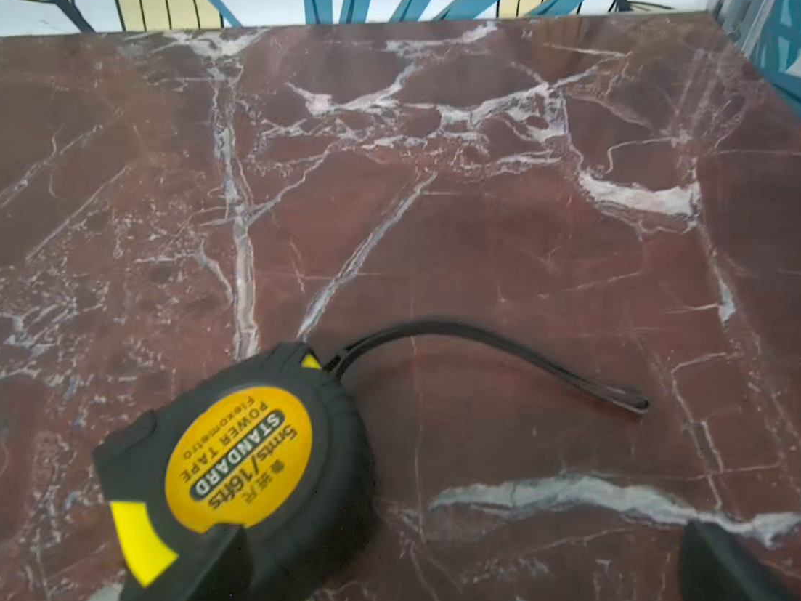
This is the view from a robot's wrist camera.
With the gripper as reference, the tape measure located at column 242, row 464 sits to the left.
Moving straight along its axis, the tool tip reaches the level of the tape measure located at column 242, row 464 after 3.9 cm.
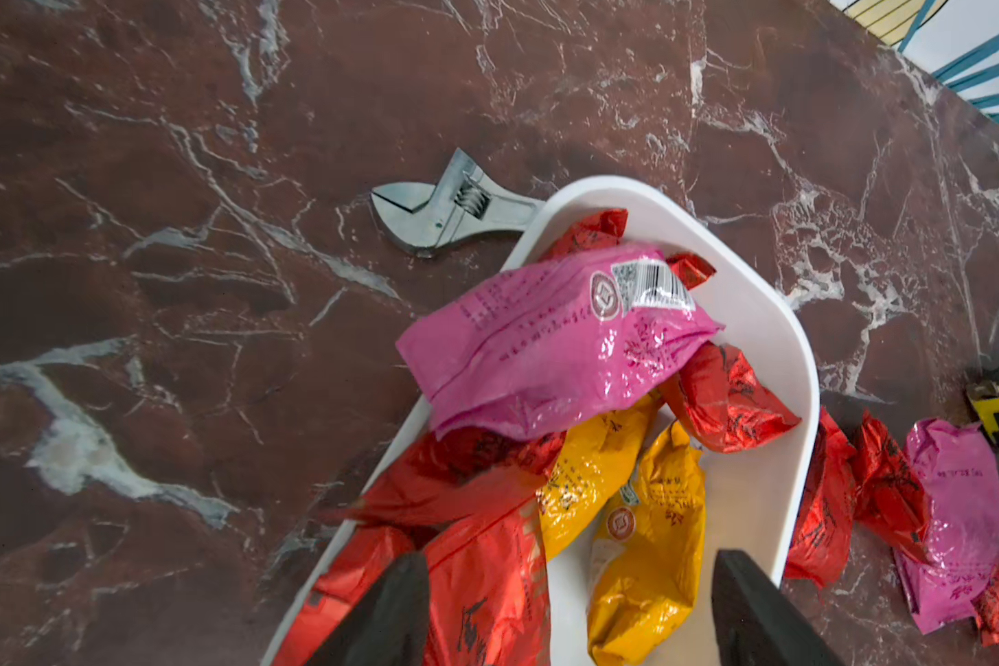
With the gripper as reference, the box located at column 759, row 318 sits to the right.
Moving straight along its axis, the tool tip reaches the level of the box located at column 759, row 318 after 14.8 cm.
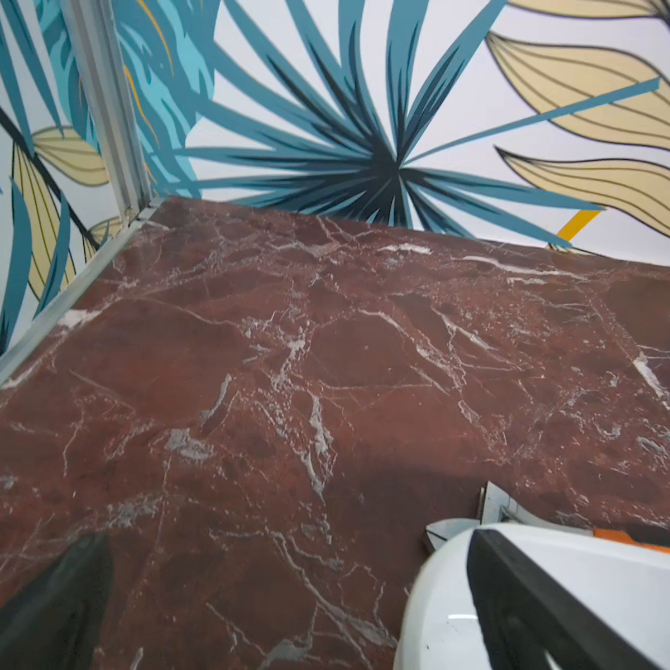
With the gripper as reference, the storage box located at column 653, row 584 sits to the right.
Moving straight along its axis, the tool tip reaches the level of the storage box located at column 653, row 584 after 2.2 cm.
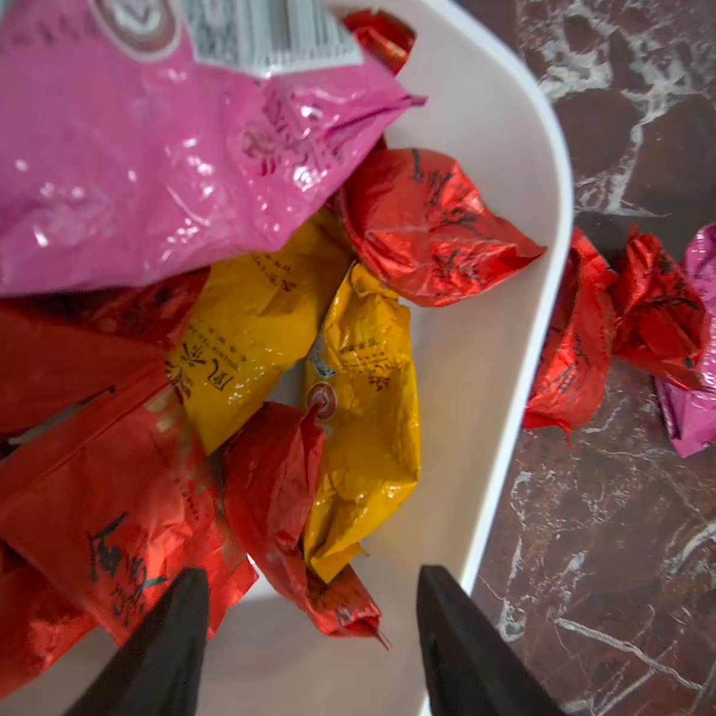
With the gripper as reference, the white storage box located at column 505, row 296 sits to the right.
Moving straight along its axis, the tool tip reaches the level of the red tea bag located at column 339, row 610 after 1.4 cm.
